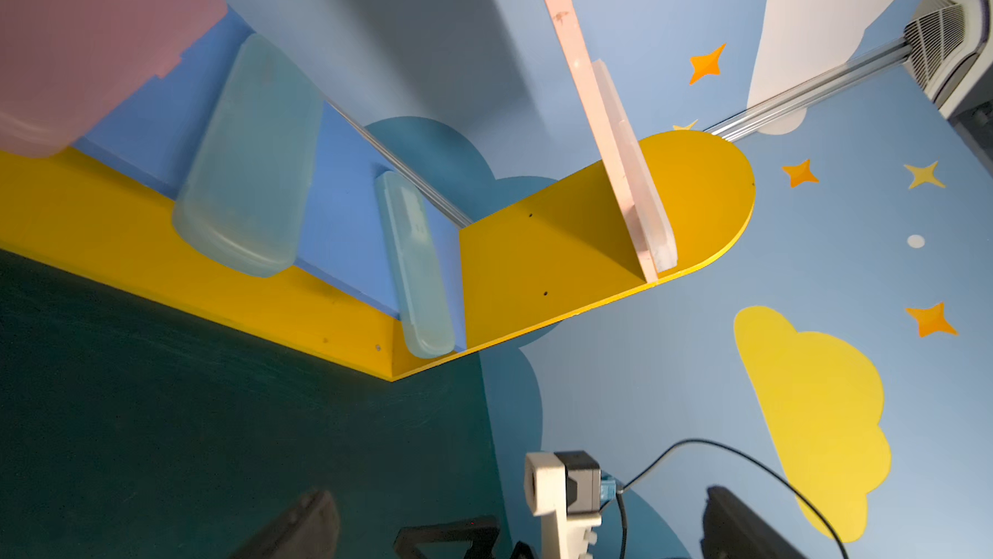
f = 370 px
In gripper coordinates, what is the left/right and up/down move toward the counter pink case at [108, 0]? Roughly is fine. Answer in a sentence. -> Aligning the claw with the counter pink case at [108, 0] in the end effector's frame takes 10 inches left and 5 inches up.
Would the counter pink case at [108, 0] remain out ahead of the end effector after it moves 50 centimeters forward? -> No.
